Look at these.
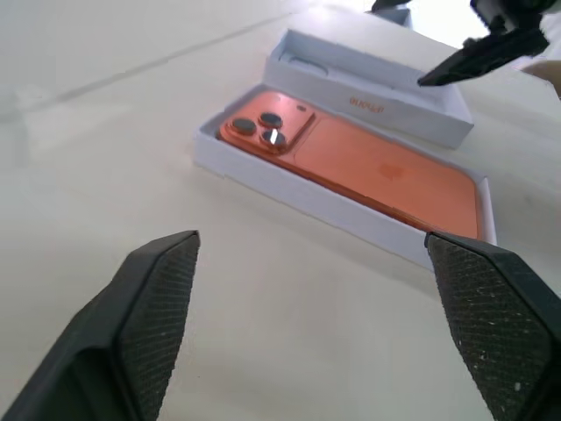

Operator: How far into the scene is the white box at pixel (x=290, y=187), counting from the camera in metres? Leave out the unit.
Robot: 0.191
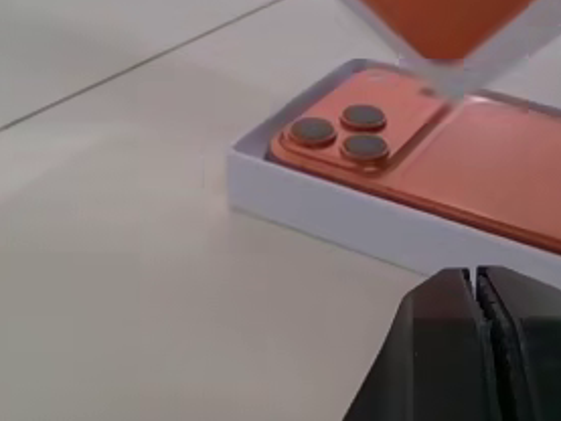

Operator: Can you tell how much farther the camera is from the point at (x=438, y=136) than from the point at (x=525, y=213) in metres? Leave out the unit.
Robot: 0.037
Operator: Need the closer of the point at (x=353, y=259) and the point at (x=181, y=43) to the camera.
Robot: point at (x=353, y=259)
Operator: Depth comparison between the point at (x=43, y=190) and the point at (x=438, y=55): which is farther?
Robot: point at (x=43, y=190)
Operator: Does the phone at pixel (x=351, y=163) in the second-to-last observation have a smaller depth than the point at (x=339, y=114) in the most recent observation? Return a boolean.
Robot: true
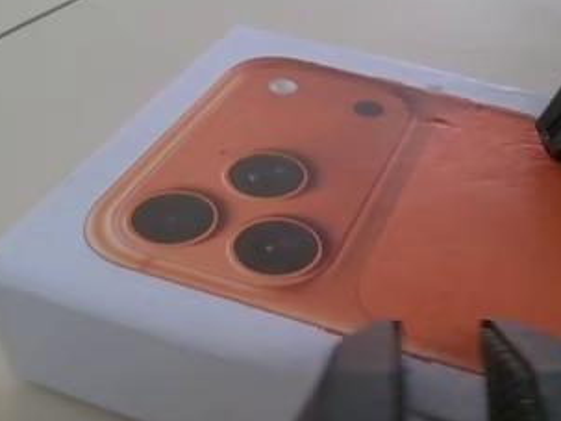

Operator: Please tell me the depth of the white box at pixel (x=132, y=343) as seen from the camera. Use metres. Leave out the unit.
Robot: 0.116
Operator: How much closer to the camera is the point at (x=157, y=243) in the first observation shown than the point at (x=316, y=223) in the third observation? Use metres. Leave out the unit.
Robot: 0.047
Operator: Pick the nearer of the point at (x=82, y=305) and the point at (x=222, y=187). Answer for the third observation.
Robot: point at (x=82, y=305)
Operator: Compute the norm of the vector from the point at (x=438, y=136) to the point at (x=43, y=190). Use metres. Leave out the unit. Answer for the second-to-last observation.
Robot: 0.129
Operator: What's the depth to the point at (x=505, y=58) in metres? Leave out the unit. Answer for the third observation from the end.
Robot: 0.235
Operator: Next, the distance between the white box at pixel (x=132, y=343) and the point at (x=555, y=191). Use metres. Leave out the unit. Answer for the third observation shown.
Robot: 0.083
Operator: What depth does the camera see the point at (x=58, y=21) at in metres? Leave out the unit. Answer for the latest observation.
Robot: 0.252
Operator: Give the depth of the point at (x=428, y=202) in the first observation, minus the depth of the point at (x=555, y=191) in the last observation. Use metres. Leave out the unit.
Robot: 0.059
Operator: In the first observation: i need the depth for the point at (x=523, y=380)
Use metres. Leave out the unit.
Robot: 0.062
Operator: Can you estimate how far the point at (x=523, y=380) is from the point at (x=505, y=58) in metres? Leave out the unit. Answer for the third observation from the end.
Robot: 0.247
